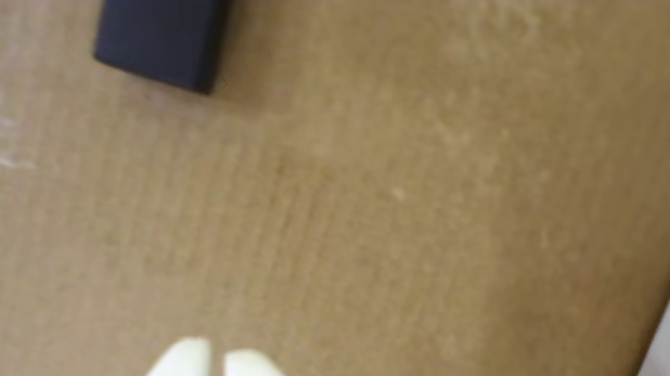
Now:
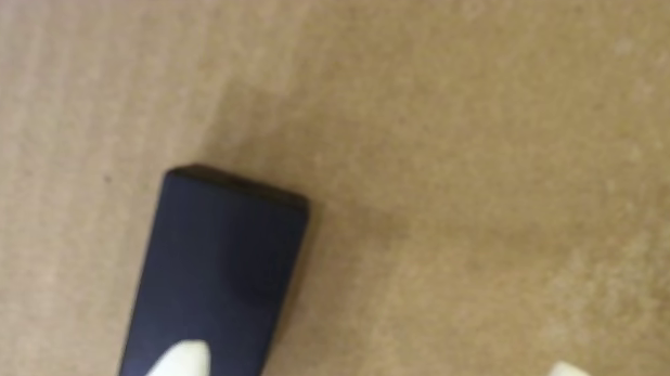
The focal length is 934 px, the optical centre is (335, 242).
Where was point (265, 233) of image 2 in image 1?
out of view
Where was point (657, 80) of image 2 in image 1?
out of view
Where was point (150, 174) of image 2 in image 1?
out of view
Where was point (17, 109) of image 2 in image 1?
out of view
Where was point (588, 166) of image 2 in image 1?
out of view
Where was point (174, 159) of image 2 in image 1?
out of view
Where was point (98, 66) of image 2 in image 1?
out of view
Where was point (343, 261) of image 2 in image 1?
out of view
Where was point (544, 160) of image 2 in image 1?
out of view
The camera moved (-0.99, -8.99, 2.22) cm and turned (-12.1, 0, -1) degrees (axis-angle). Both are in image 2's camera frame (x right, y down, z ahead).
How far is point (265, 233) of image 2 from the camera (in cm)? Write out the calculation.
Match in image 1: out of view, so can't triangulate
Depth by eye ≈ 12.5 cm
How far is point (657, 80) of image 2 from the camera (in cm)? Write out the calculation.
Match in image 1: out of view, so can't triangulate
Depth by eye ≈ 13.4 cm
